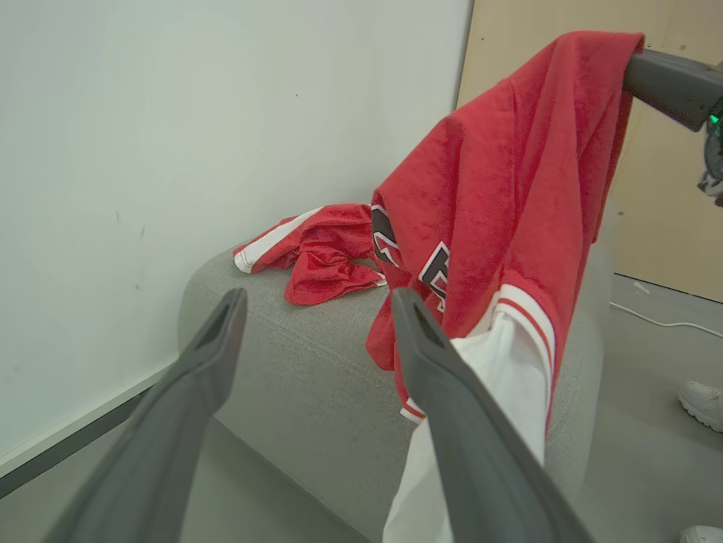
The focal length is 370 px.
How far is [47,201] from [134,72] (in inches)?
8.78

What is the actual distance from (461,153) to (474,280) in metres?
0.084

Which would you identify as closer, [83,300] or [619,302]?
[83,300]

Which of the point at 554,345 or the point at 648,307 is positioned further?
the point at 648,307

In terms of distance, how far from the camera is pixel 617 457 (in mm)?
751

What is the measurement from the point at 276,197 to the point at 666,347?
117.4cm

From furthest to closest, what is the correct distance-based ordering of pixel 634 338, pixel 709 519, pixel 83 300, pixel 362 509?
1. pixel 634 338
2. pixel 709 519
3. pixel 83 300
4. pixel 362 509

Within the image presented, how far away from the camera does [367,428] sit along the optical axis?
398mm

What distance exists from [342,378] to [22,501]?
0.573m

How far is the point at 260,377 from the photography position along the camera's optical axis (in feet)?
1.519

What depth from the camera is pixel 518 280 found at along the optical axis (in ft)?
0.699

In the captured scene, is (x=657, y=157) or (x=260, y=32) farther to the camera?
(x=657, y=157)

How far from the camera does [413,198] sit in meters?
0.265

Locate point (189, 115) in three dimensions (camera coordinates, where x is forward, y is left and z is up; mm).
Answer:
(596, 288, 264)

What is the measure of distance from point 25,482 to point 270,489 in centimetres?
41.2

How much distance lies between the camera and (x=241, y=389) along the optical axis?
487mm

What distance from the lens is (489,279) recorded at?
24.1 cm

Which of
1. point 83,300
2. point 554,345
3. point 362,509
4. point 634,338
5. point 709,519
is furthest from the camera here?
point 634,338

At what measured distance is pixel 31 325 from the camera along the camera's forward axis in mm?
477

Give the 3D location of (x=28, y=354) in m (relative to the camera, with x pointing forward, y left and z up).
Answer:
(0.485, 0.503, -0.126)

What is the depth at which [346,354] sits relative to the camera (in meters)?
0.423

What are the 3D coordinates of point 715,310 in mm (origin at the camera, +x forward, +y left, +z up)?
(1319, -1196, -132)

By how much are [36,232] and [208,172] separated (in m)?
0.298
